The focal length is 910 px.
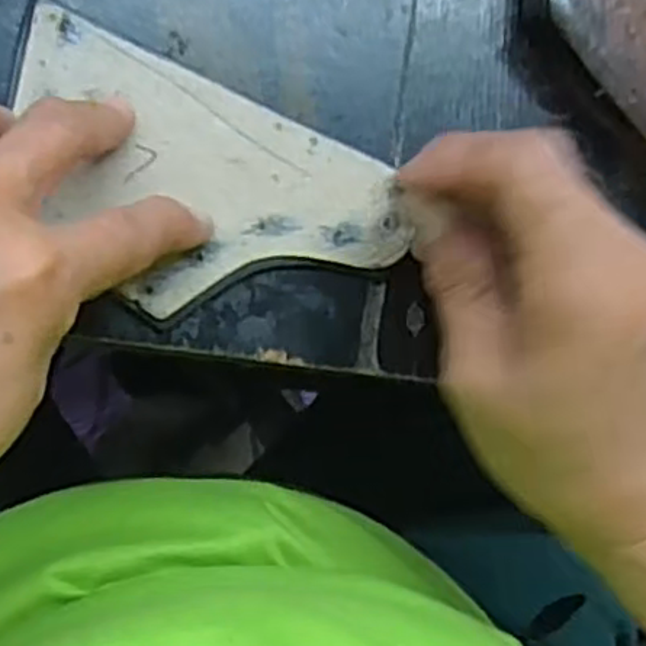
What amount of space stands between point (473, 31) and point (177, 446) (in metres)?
0.758

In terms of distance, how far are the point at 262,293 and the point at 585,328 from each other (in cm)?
10.4

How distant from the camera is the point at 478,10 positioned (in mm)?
325

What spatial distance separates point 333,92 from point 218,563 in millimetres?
172

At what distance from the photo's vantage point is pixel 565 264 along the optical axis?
24.6cm

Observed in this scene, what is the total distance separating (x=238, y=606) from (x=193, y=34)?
184 mm

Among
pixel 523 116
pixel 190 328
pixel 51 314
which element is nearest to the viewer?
pixel 51 314

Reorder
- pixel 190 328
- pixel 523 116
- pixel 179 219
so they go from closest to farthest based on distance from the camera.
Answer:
pixel 179 219, pixel 190 328, pixel 523 116

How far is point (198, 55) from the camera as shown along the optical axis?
0.297 meters

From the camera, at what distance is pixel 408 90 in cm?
31.8

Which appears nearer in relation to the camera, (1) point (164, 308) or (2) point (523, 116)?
(1) point (164, 308)

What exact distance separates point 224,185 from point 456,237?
0.077 m

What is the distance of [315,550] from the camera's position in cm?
34.9

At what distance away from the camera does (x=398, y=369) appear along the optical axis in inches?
12.39

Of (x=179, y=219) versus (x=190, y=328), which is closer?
(x=179, y=219)

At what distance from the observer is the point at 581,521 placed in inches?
11.01

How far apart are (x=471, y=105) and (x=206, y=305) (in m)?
0.117

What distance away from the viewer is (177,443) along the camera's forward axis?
39.71 inches

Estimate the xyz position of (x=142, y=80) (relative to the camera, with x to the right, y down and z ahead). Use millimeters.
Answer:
(-58, -78, 287)

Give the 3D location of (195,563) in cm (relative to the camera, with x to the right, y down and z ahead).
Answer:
(-4.7, 8.8, 32.8)

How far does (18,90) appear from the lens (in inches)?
10.85

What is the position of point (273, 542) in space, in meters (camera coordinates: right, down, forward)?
(-0.019, 0.082, 0.340)

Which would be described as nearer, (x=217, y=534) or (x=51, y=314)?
(x=51, y=314)
